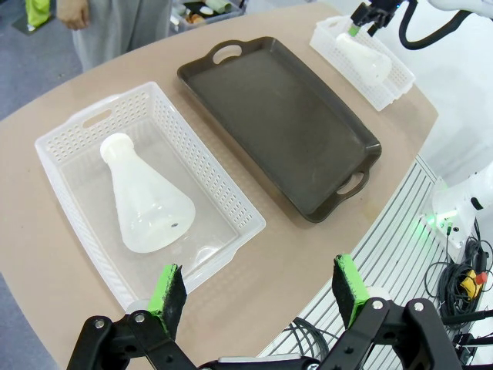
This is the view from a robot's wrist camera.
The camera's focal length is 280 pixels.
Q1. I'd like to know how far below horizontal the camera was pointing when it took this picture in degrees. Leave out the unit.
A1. 62

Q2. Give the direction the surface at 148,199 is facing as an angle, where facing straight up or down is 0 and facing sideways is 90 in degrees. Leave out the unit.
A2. 21

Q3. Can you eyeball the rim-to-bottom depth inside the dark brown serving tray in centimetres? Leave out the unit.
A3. 2.3

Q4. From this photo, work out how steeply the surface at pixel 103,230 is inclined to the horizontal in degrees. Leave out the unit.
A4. 1

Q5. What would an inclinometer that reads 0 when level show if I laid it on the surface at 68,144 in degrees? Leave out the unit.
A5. 84

